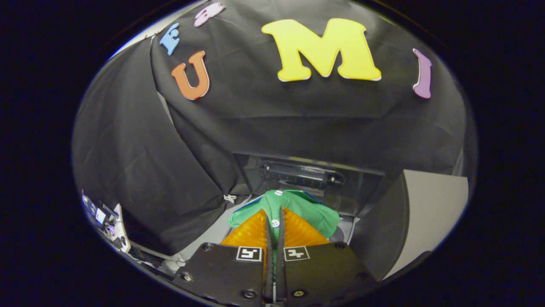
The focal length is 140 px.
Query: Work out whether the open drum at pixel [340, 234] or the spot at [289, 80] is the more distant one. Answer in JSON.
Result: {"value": "spot at [289, 80]"}
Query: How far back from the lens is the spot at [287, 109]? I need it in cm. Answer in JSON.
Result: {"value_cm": 52.1}
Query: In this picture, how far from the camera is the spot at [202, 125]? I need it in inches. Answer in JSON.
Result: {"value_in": 29.2}
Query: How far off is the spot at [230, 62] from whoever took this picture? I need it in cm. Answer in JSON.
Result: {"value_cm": 40.8}
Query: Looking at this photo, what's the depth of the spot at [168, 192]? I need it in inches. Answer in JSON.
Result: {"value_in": 31.0}
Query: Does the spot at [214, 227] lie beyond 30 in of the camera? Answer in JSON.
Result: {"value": true}
